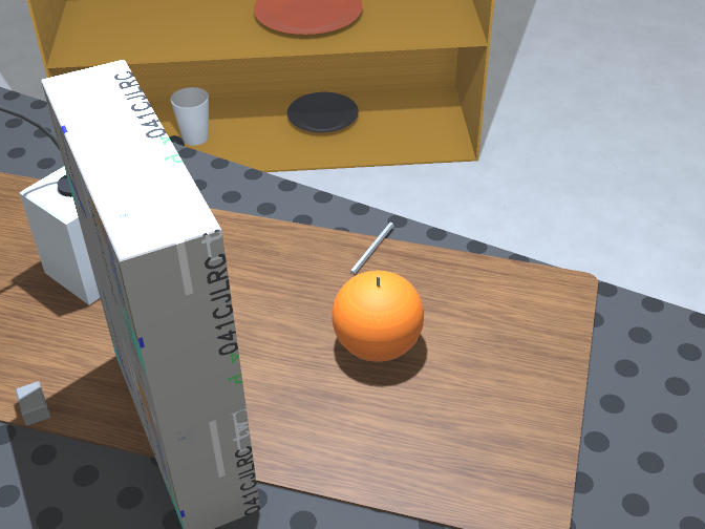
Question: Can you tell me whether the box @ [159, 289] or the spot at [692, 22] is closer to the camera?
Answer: The box @ [159, 289], by the look of it.

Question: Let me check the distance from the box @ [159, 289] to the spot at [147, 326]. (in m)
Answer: Just about 0.027 metres.

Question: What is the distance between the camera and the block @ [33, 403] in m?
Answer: About 0.738 metres from the camera.

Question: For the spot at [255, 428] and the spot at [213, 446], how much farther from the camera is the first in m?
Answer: Looks like 0.125 metres.

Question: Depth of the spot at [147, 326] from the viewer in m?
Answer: Roughly 0.521 metres from the viewpoint.

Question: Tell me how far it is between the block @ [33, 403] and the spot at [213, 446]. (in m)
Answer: About 0.203 metres apart.

